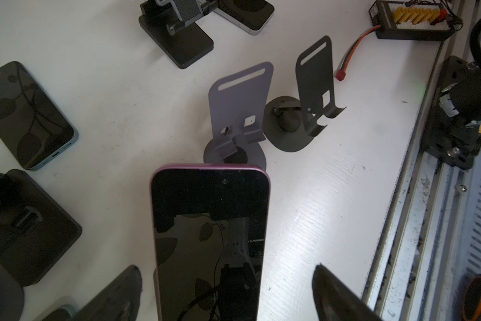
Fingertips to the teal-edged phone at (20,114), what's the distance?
My estimate: 33.0 centimetres.
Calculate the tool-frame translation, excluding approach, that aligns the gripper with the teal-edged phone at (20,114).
The gripper should go 27.0 centimetres to the left and 3.5 centimetres up.
